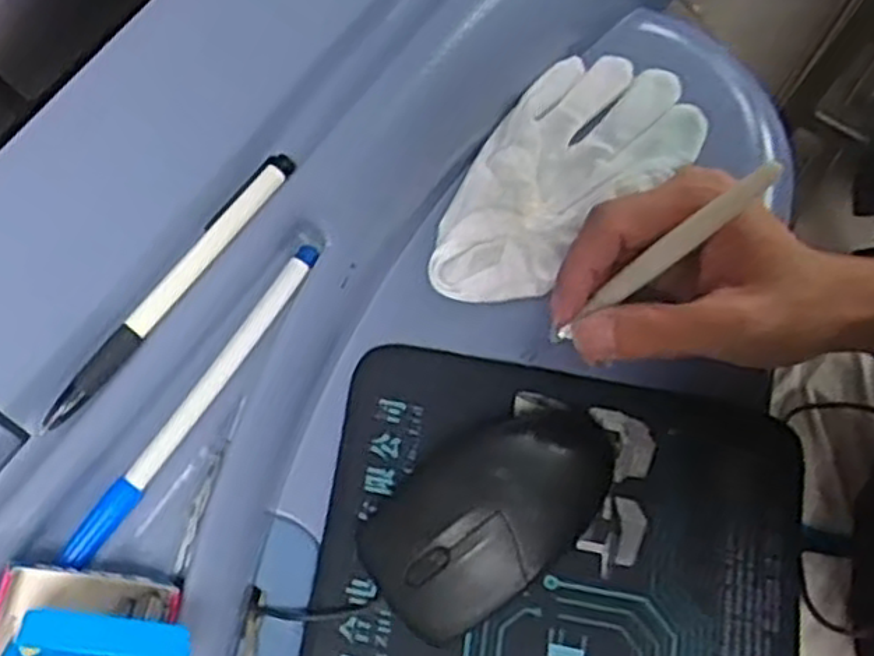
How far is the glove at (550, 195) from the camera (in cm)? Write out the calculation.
Opposite edges: (432, 286), (671, 72)
Real size parallel to the image plane ≈ 14.9 cm
Size in the image = sqrt((671 - 432)^2 + (286 - 72)^2) = 321 px
Focal length ≈ 910 px
Distance from the camera = focal length * real size / size in the image = 910 * 14.9 / 321 = 42.2 cm
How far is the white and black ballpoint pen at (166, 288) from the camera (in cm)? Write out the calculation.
Opposite edges: (287, 157), (46, 431)
Real size parallel to the image plane ≈ 13.5 cm
Size in the image = sqrt((287 - 46)^2 + (431 - 157)^2) = 365 px
Distance from the camera = focal length * real size / size in the image = 910 * 13.5 / 365 = 33.7 cm
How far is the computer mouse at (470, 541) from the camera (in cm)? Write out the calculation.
Opposite edges: (385, 602), (597, 422)
Real size parallel to the image plane ≈ 11.1 cm
Size in the image = sqrt((597 - 385)^2 + (602 - 422)^2) = 278 px
Distance from the camera = focal length * real size / size in the image = 910 * 11.1 / 278 = 36.3 cm
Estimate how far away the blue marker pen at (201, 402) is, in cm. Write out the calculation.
Opposite edges: (318, 249), (66, 567)
Real size parallel to the image plane ≈ 15.4 cm
Size in the image = sqrt((318 - 66)^2 + (567 - 249)^2) = 406 px
Distance from the camera = focal length * real size / size in the image = 910 * 15.4 / 406 = 34.5 cm
